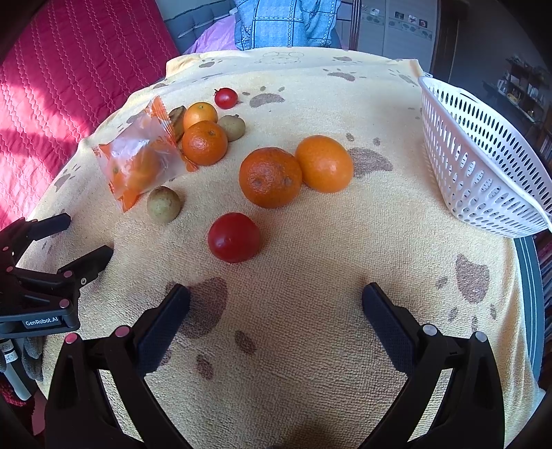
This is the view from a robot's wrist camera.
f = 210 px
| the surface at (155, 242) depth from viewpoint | 5.2 in |
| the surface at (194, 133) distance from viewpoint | 5.9 in |
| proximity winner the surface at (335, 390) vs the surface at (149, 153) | The surface at (335, 390) |
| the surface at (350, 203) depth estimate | 5.5 in |
